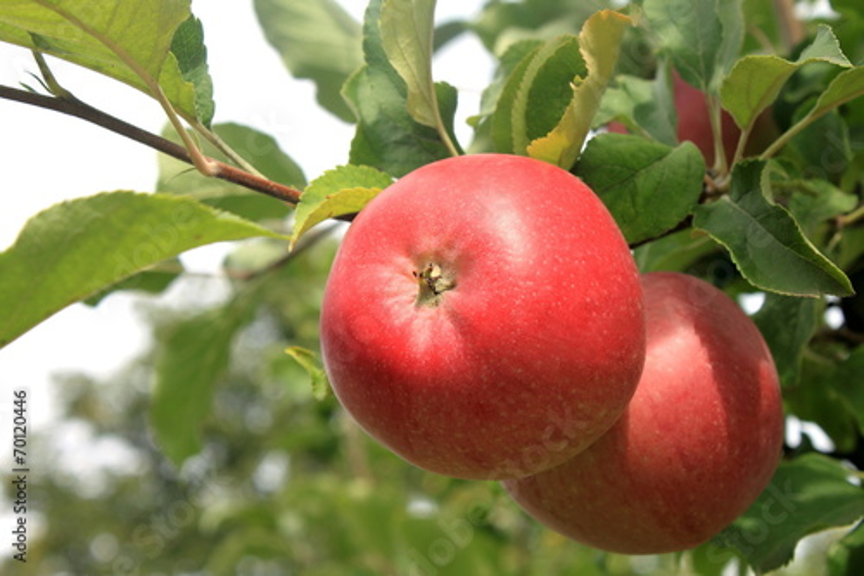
I'm wondering whether the red apple at pixel (484, 317) is less wide than 5 cm. True or false?
false
the depth at the red apple at pixel (484, 317)?
29.3 cm
